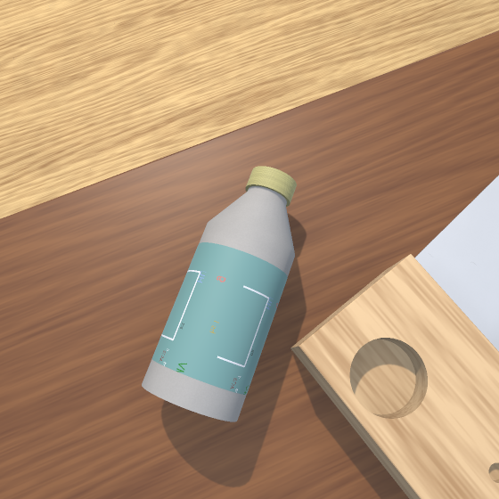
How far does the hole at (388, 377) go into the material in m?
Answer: 0.017
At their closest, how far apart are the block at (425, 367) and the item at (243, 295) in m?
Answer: 0.017
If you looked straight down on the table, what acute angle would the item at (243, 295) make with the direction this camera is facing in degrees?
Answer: 19
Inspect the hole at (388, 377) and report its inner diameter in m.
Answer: 0.041
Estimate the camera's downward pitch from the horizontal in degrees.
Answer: 76
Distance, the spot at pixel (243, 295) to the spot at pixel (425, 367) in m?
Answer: 0.104
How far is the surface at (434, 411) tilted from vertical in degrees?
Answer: 90
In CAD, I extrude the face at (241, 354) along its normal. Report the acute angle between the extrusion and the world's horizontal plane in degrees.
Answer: 50
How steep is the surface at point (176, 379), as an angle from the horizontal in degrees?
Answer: 16
